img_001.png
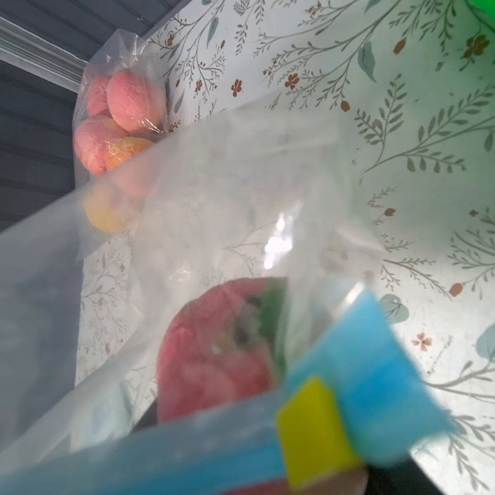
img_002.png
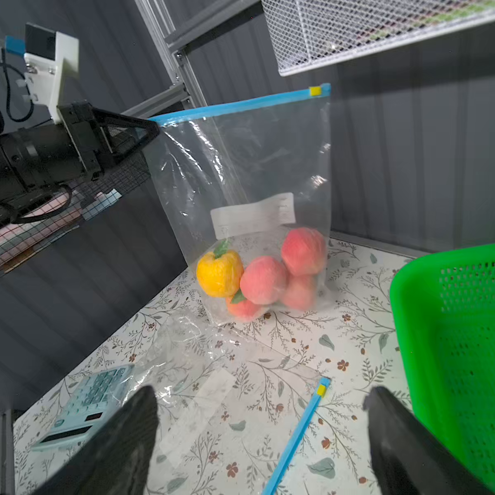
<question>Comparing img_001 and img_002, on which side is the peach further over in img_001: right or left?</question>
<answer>left</answer>
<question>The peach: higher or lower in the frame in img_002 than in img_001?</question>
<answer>lower</answer>
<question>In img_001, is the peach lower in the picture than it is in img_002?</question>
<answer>no</answer>
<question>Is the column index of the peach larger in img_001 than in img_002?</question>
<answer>no</answer>
